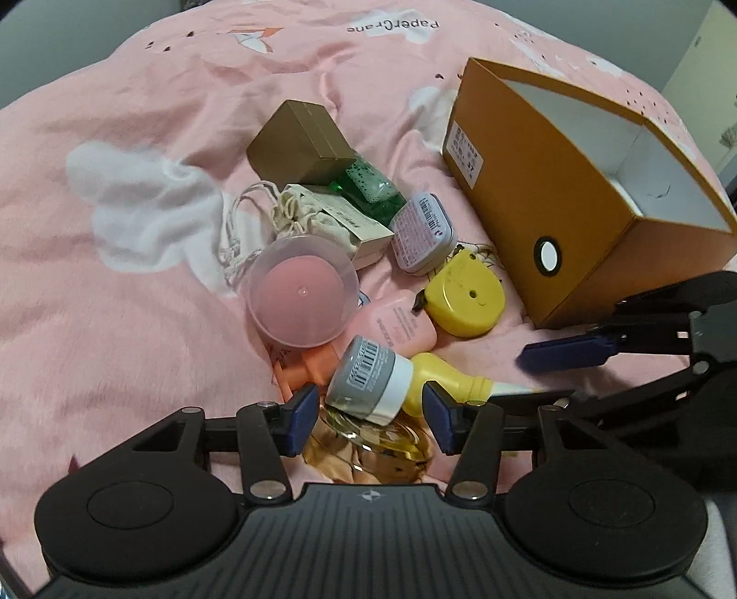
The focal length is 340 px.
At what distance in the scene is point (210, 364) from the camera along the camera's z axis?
0.13 m

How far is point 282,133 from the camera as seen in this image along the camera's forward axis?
215mm

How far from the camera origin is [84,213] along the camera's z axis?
12.3 cm

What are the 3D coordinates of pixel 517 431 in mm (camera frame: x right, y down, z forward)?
(43, 36, 89)

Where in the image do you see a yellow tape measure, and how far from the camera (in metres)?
(465, 295), 0.209 metres

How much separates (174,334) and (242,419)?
0.201 ft

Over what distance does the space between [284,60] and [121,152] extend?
9.85 inches

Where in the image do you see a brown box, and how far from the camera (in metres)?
(300, 148), 0.212 metres

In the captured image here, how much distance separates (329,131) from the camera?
226mm

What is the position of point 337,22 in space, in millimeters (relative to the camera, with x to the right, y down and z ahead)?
(-62, -525, 471)

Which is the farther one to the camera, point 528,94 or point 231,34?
point 231,34

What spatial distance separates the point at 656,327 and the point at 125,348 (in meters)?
0.23

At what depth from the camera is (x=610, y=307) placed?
0.696ft

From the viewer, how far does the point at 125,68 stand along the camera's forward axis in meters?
0.17

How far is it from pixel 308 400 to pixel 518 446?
0.240ft

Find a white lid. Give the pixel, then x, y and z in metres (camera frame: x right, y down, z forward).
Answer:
(394, 392), at (0.012, 0.041, 0.162)

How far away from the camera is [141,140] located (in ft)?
0.55

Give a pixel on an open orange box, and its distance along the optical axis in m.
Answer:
(507,184), 0.229 m

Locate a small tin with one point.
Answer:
[422,233]

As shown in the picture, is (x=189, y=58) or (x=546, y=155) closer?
(x=546, y=155)

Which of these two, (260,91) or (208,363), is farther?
(260,91)

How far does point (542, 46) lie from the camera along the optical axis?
70.0 cm

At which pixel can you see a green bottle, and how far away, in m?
(369,184), 0.246 m
